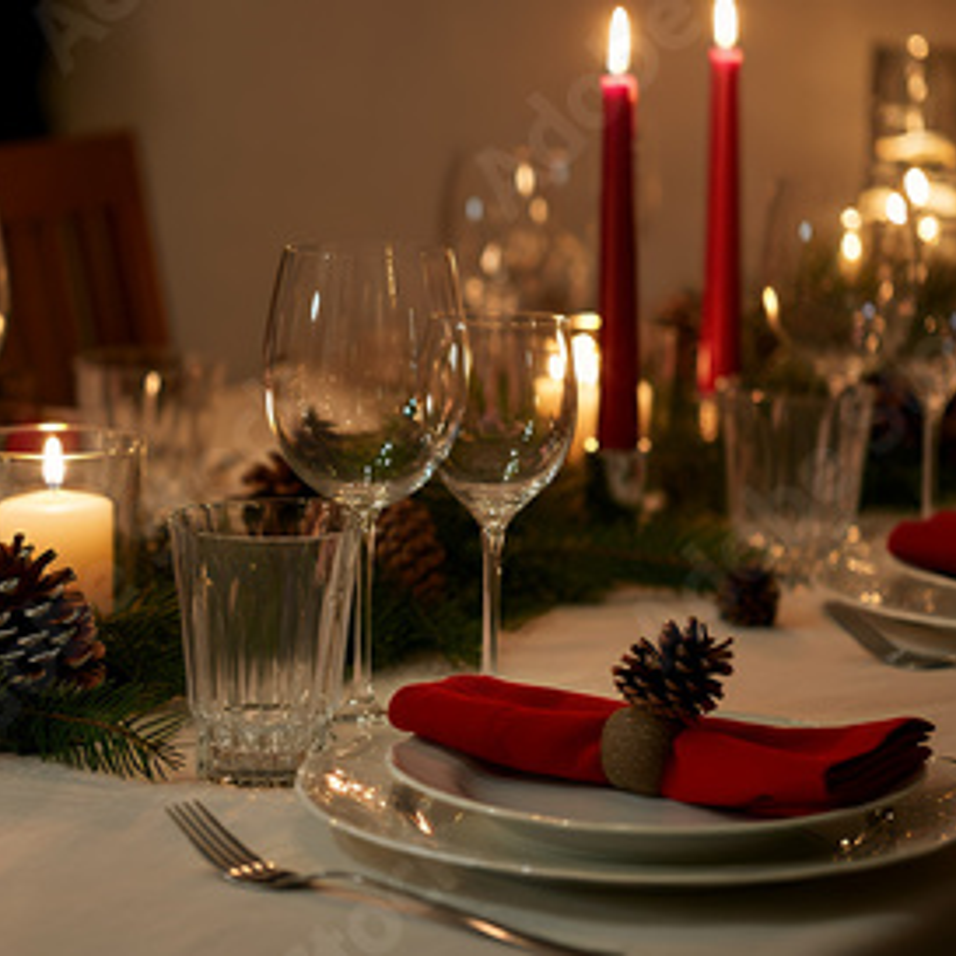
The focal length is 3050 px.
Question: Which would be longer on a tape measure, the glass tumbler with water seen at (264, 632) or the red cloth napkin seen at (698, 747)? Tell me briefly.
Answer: I'd go with the red cloth napkin.

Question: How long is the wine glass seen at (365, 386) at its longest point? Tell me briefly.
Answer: 0.7 ft, roughly.

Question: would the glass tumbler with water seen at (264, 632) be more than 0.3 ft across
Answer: Nope.

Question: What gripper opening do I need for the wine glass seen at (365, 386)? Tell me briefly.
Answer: About 0.3 ft across.

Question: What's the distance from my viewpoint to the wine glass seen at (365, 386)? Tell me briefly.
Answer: I'd estimate 4.5 ft.

